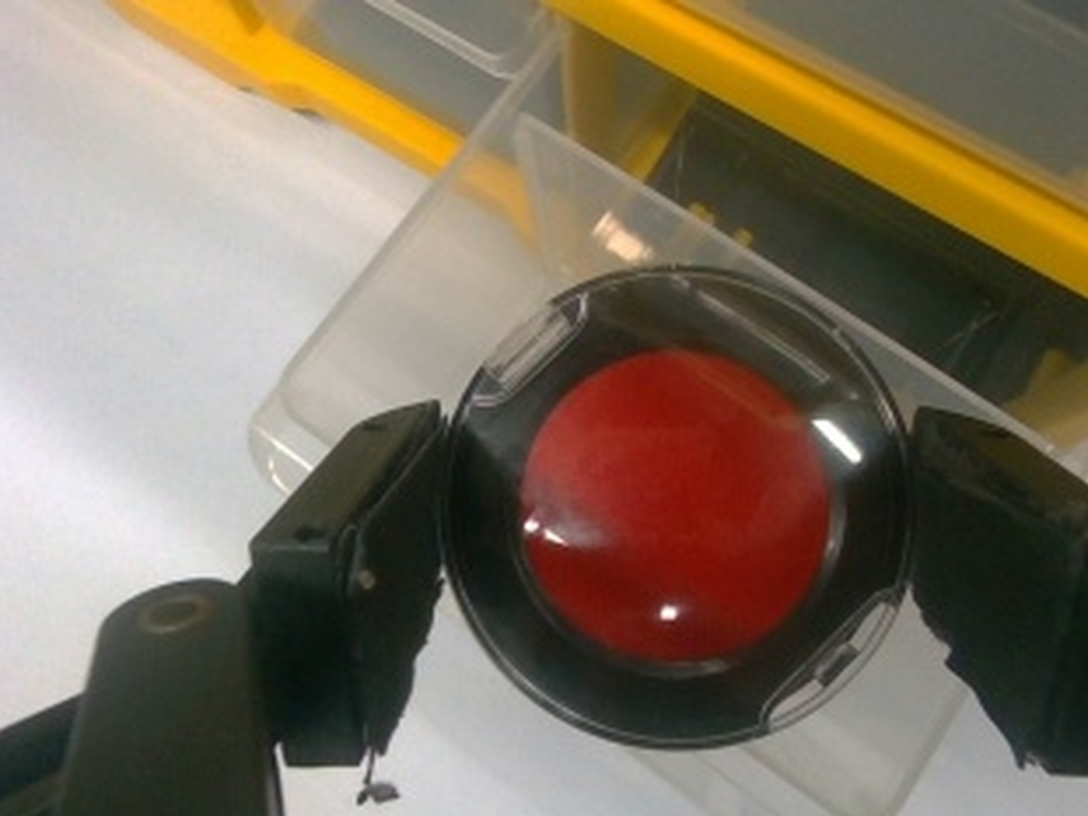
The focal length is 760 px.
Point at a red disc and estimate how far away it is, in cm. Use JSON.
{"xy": [673, 481], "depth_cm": 8.3}
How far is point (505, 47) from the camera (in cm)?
14.8
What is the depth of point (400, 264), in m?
0.138
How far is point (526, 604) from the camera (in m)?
0.085
